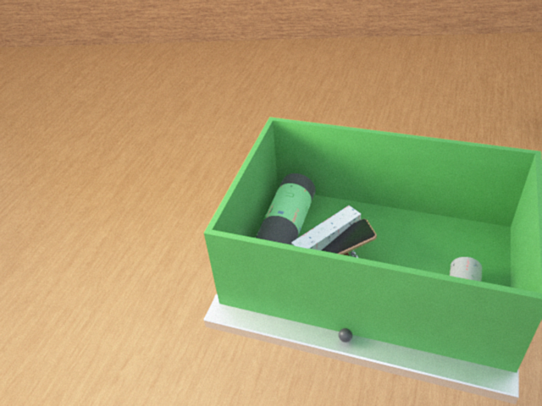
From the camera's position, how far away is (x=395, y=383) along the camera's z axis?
6.135 feet

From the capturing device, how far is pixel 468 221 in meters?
1.285

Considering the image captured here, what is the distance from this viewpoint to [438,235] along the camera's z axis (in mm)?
1258

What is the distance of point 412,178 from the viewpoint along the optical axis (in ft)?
4.131

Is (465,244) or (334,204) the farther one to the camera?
(334,204)

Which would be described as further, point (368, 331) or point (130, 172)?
point (130, 172)

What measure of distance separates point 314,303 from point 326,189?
398 millimetres

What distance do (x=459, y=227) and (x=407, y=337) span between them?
36.8cm

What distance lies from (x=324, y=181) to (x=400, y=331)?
45.9 cm

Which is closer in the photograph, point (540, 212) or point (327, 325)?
point (540, 212)

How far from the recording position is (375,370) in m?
1.911

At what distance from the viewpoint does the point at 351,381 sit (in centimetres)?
188.8

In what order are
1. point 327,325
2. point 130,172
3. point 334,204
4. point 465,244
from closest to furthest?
point 327,325 → point 465,244 → point 334,204 → point 130,172

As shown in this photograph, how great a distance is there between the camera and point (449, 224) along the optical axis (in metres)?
1.281

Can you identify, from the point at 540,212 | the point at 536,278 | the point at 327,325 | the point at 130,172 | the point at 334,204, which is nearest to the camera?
the point at 536,278

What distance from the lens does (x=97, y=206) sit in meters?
2.666

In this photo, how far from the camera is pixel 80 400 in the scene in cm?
190.3

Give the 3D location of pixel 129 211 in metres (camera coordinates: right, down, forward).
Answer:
(-0.692, 0.039, 2.627)

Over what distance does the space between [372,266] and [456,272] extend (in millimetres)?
277

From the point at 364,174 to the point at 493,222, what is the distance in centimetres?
32.4

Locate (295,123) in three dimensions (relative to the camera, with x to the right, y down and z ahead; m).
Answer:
(0.057, -0.186, 1.259)

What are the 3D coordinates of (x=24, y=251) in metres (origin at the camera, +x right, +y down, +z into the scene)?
(-1.135, 0.225, 2.469)

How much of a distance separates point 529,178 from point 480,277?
0.772 ft
